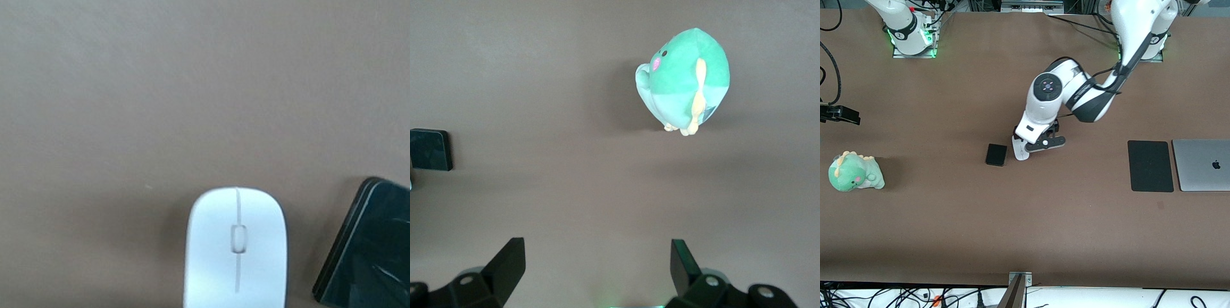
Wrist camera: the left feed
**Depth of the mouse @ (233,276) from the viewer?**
about 24.8 centimetres

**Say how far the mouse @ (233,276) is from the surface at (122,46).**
about 14.4 centimetres

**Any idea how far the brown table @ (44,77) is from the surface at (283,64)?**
about 13.5 centimetres

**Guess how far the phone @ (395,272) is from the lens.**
about 25.8 centimetres

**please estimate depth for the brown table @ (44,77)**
about 24.5 centimetres

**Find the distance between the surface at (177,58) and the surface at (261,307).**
about 15.0 centimetres

